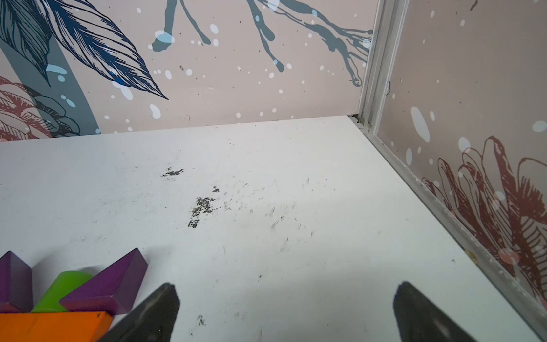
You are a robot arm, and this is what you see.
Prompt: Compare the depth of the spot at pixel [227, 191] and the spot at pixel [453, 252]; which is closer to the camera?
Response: The closer one is the spot at pixel [453, 252].

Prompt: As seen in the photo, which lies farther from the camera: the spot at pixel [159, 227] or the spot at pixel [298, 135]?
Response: the spot at pixel [298, 135]

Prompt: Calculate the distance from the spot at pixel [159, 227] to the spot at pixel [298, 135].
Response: Roughly 10.6 in in a straight line.

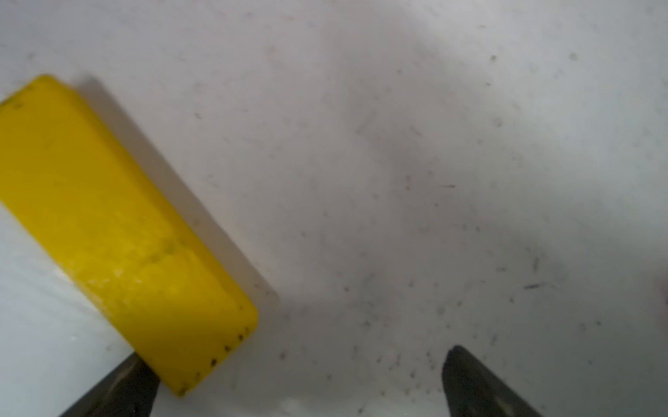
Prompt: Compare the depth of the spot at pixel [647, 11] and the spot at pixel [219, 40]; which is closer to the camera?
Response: The closer one is the spot at pixel [219, 40].

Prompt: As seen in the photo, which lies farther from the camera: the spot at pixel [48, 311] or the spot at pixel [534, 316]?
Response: the spot at pixel [534, 316]

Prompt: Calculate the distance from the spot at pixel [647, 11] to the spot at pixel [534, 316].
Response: Roughly 5.7 in in a straight line.

